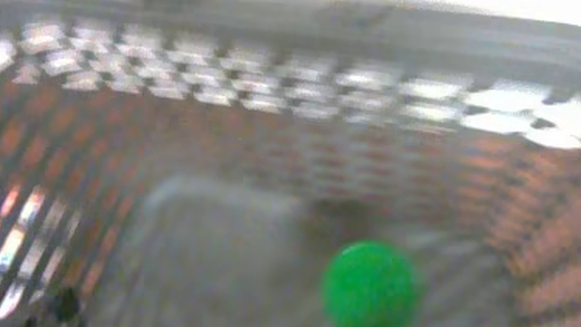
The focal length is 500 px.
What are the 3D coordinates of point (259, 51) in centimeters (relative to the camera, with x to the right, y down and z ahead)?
(-1.7, -6.3, 28.3)

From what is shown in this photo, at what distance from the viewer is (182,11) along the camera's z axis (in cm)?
27.2

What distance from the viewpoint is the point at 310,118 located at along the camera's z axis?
1.117ft

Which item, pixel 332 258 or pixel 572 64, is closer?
pixel 572 64

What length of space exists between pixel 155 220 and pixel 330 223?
0.17 m

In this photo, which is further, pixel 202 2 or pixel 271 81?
pixel 271 81

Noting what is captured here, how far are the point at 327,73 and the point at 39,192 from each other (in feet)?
0.84

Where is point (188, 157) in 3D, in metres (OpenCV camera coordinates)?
(-0.091, -0.006, 0.464)

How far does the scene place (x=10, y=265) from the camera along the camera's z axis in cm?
39.7

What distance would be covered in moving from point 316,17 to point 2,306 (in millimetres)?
314

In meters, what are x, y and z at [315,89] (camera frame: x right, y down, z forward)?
(0.015, -0.045, 0.302)

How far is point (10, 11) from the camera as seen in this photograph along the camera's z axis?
30.5 centimetres

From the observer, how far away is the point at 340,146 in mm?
365

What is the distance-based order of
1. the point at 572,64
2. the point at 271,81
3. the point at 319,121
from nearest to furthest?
1. the point at 572,64
2. the point at 271,81
3. the point at 319,121

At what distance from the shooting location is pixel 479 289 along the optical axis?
0.41 meters

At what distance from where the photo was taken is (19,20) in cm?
30.7

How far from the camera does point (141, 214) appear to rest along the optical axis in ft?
1.65

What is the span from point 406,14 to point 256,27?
3.12 inches

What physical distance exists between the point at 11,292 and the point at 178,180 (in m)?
0.16

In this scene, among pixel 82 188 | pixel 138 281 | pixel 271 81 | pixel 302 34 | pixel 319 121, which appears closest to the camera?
pixel 302 34

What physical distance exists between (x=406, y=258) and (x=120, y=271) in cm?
26.3

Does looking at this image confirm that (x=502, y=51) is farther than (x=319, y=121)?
No

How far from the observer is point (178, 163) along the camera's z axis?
0.48 metres
